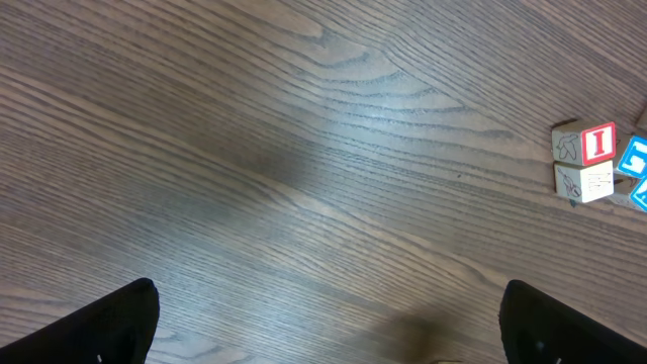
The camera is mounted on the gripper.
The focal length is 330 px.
(1) Does the claw lie to the right of the cream-faced block at <582, 182> here? Reply YES or NO.
Solution: NO
(2) If the cream picture cube at <625, 183> moves right, does it get farther from the gripper? Reply YES or NO.
Solution: YES
